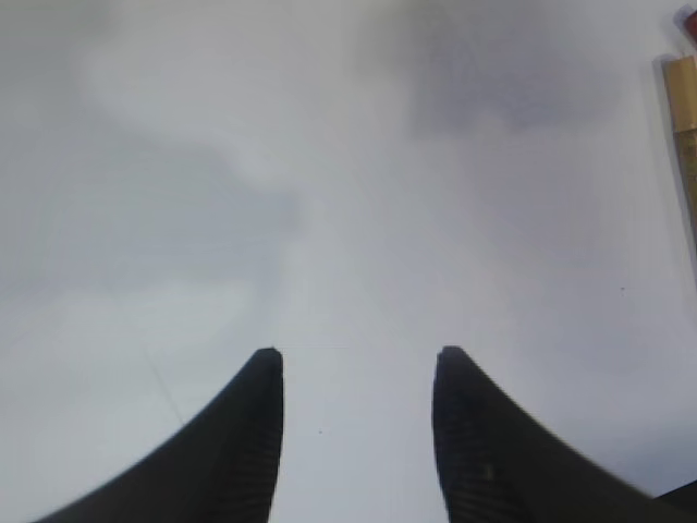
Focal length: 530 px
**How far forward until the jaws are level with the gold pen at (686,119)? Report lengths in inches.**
5.9

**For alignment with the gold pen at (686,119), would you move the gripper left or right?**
right

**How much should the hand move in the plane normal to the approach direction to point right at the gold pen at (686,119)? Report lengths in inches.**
5.9 right, 1.5 up

